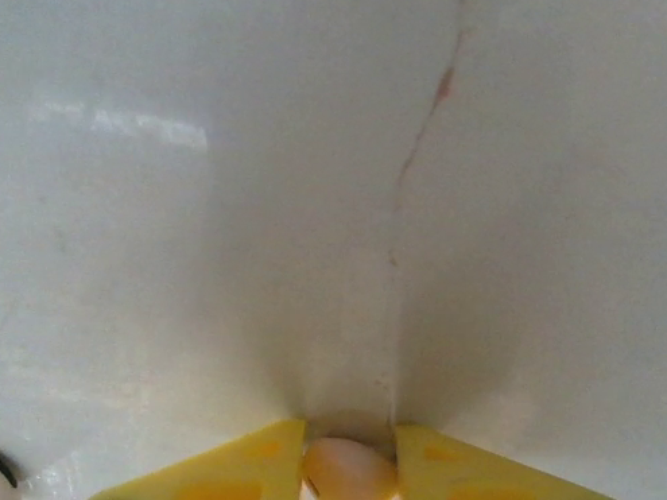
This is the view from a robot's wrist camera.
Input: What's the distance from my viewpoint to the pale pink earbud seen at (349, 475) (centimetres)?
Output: 8.6 cm
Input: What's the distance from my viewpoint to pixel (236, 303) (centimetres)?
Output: 7.5 cm
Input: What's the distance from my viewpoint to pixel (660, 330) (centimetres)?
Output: 7.2 cm
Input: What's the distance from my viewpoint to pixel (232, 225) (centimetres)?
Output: 6.7 cm
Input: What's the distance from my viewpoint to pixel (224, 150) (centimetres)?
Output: 6.1 cm
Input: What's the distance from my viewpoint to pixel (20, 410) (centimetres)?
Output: 9.6 cm
